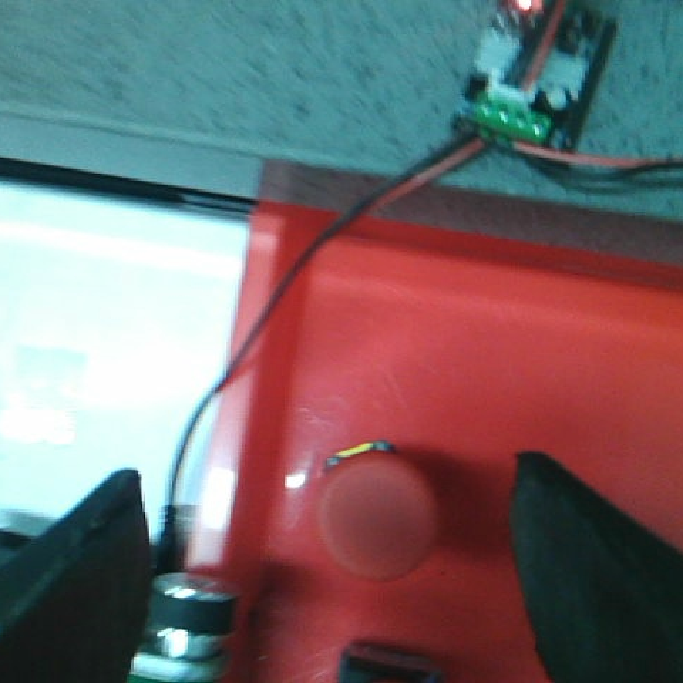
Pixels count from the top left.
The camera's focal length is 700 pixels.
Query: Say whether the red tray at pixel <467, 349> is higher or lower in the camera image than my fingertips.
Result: higher
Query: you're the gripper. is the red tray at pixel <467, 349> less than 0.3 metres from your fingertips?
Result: yes
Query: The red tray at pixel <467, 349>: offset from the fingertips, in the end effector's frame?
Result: right by 0.056 metres, then down by 0.041 metres, then forward by 0.172 metres
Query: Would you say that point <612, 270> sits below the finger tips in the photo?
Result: no
